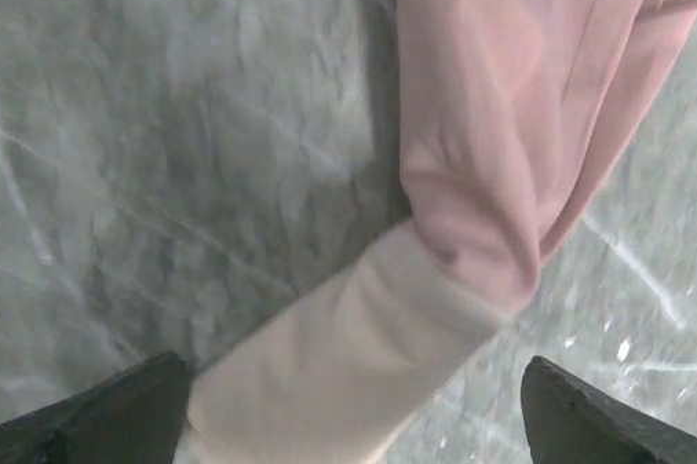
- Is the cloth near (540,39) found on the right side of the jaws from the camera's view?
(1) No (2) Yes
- 2
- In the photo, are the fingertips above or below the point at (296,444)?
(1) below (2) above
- 2
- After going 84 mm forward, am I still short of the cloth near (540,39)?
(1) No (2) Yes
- 1
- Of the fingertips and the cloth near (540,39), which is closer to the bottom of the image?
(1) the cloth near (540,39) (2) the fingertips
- 2
